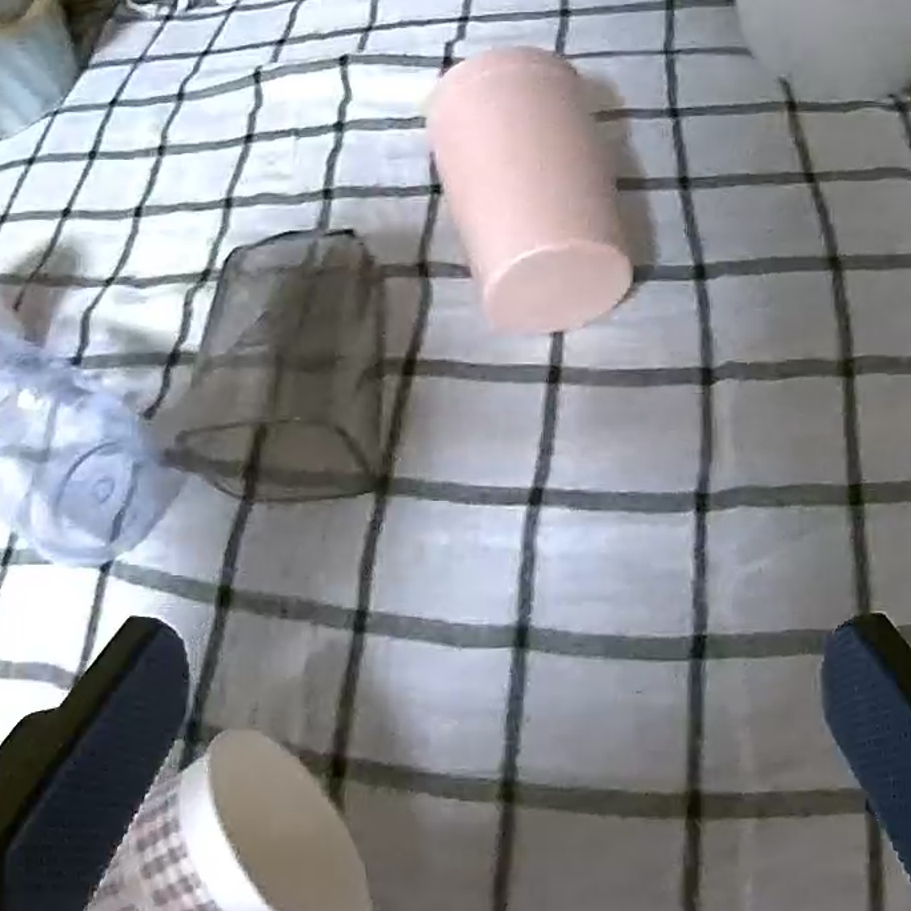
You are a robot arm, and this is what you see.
Q: Width across the pink cup at (517,148), please. Measure in centimeters.
A: It's about 6.3 centimeters across.
Q: Estimate the camera's range to the checked cloth at (540,658). Measure in centimeters.
A: Roughly 26.1 centimeters.
Q: I'd like the distance from the camera to the patterned paper cup at (236,869). Measure in centimeters.
A: 17.3 centimeters or so.
Q: Q: distance between the pink cup at (517,148) and the patterned paper cup at (236,869)? Measure in centimeters.
A: I get 25.9 centimeters.
